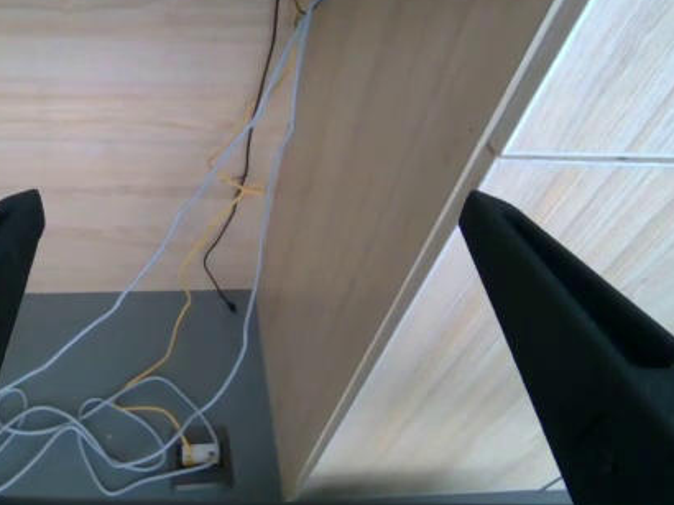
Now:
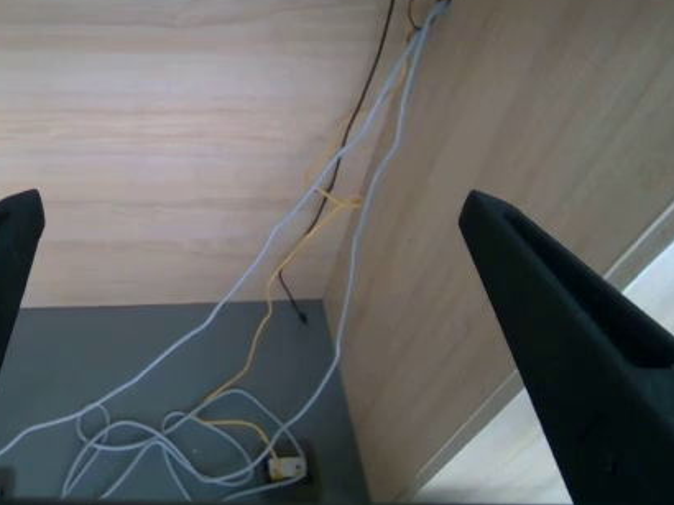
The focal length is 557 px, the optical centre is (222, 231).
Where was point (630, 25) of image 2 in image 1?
[439, 2]
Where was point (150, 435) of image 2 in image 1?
[65, 420]
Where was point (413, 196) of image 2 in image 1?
[307, 182]
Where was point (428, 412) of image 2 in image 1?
[315, 397]
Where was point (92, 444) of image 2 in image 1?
[7, 429]
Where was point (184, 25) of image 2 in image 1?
[75, 9]
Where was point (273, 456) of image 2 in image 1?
[184, 442]
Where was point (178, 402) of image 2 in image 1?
[97, 388]
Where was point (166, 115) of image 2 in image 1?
[70, 100]
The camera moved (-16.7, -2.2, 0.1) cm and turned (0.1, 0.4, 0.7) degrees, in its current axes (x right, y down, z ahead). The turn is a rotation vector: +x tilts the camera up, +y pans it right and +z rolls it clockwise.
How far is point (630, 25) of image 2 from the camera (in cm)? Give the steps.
Match in image 1: (439, 2)
Lens distortion: small
With the camera's turn undone = (439, 2) rotated by (-0.1, -0.4, -0.7) degrees = (432, 1)
Shift in x = 432 − 630 = -198 px
Pixels from centre = 432 − 222 = 210 px
Depth = (focal length × move right − pixels from centre × move ahead) ÷ shift = (557 × (-16.7) − 210 × 0.1) ÷ (-198) = (-9301.9 − 21) ÷ (-198) = -9322.9 ÷ (-198) = 47.1 cm
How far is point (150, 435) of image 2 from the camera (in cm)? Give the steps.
Match in image 1: (65, 420)
Lens distortion: small
With the camera's turn undone = (65, 420) rotated by (-0.1, -0.4, -0.7) degrees = (63, 423)
Shift in x = 63 − 150 = -87 px
Pixels from centre = 63 − 222 = -159 px
Depth = (focal length × move right − pixels from centre × move ahead) ÷ shift = (557 × (-16.7) − (-159) × 0.1) ÷ (-87) = (-9301.9 − (-15.9)) ÷ (-87) = -9286 ÷ (-87) = 106.7 cm
